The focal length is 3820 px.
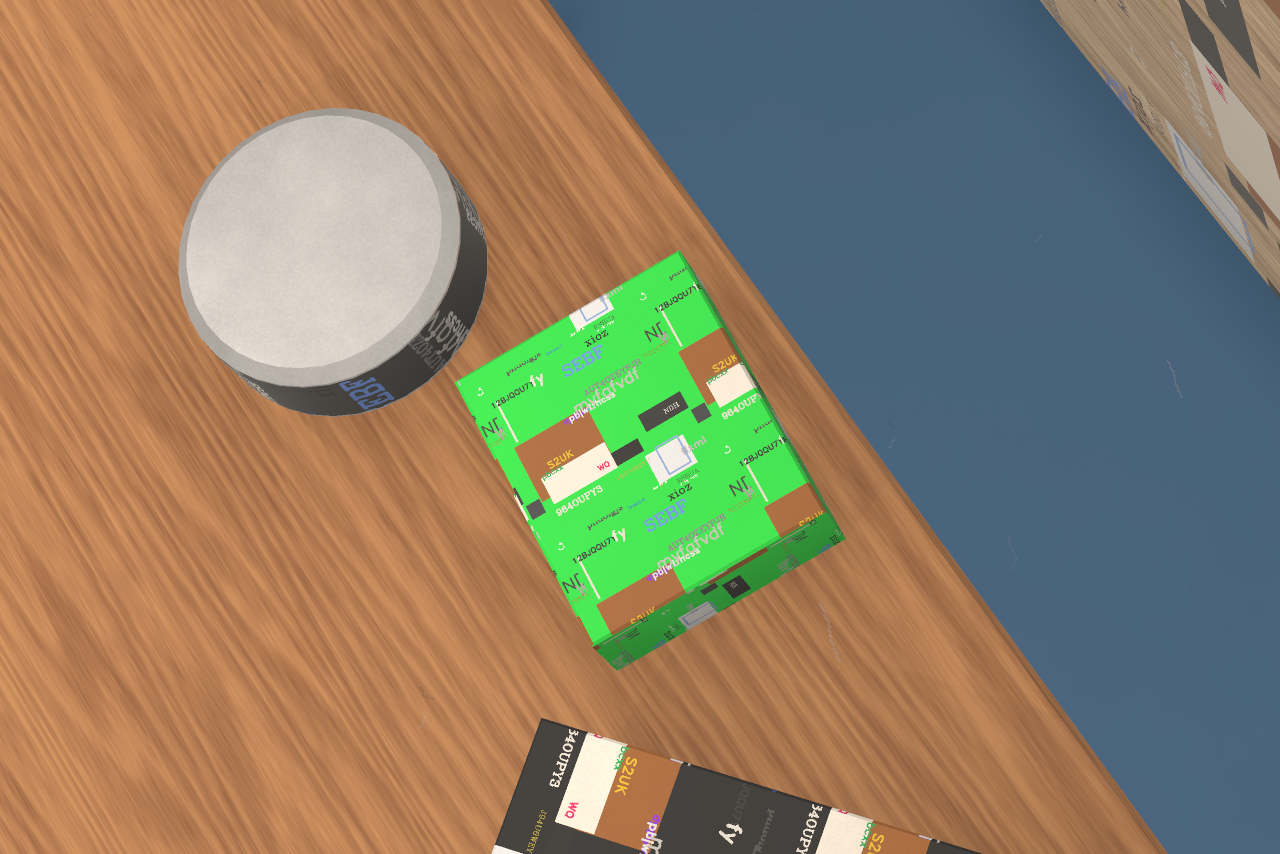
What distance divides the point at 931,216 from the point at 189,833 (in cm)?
83.5

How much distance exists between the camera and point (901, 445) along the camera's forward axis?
180.3 cm

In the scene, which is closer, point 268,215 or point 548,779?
point 548,779

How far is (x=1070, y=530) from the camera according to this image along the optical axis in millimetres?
1768

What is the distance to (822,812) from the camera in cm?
97.2

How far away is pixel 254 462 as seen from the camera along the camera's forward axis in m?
1.107

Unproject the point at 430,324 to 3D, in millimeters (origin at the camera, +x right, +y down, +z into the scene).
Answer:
(-59, -29, 1075)

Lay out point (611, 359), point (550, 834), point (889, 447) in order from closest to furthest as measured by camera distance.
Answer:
point (550, 834) → point (611, 359) → point (889, 447)

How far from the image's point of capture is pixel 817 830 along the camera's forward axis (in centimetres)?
97.0

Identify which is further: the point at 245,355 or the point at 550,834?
the point at 245,355

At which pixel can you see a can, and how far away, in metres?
[333,262], 1.081 metres

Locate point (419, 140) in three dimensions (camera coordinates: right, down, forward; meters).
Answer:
(-0.063, -0.082, 1.090)

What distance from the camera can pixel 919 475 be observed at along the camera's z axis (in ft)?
5.893

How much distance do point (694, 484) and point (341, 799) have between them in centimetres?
13.5

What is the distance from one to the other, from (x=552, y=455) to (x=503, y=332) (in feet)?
0.196

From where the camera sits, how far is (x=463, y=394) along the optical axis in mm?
1066

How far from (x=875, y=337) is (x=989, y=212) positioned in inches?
3.21

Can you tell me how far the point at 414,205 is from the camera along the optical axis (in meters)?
1.080
